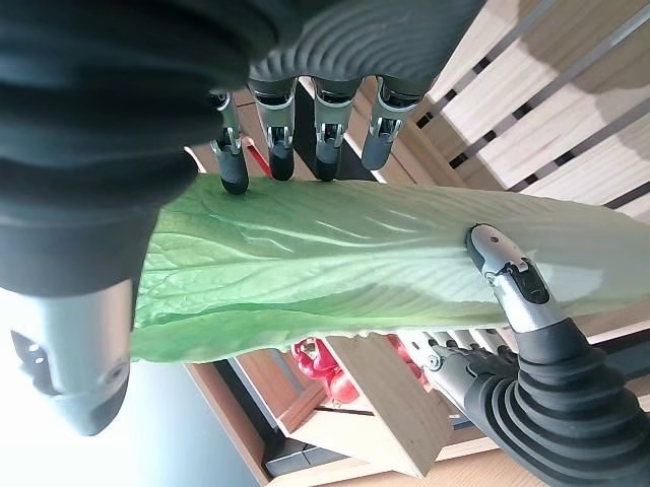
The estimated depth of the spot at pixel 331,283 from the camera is 7in.
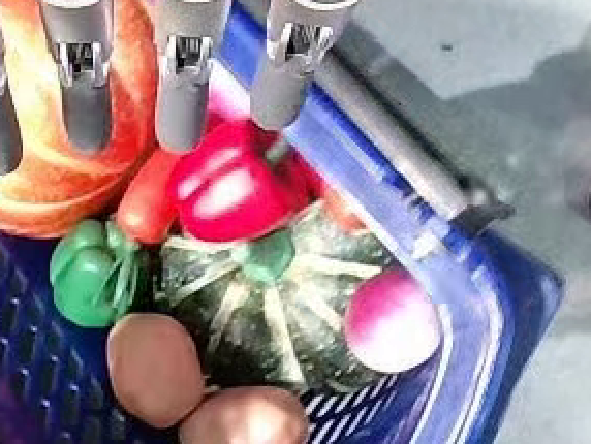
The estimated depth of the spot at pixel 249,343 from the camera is 20in.
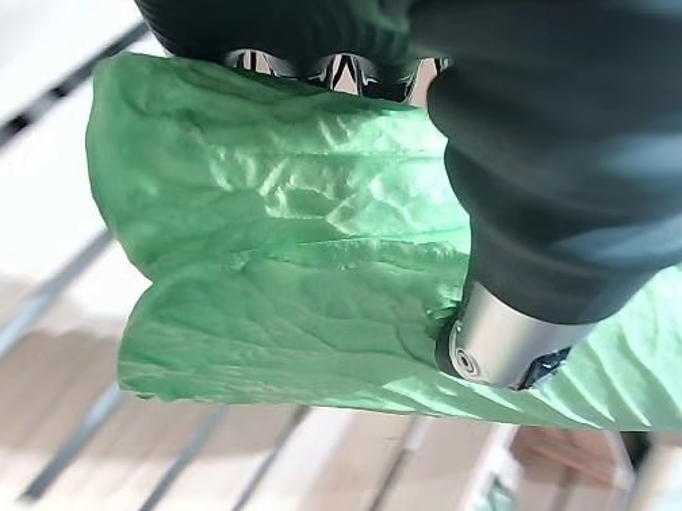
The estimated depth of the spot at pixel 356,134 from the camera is 4in.
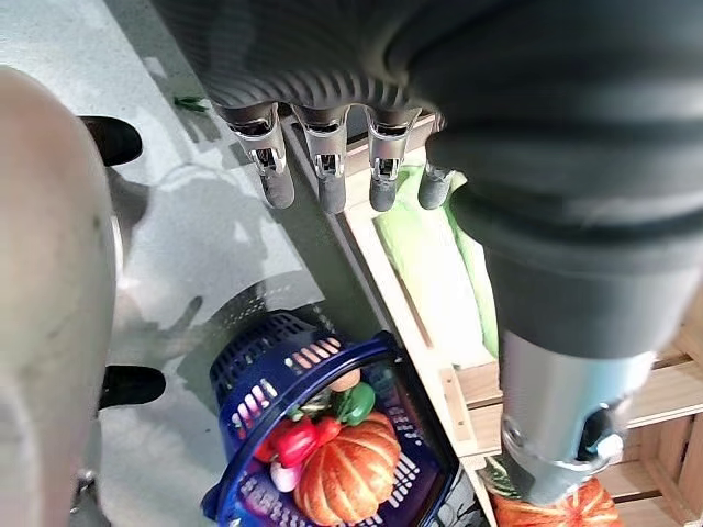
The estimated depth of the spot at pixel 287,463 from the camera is 22in.
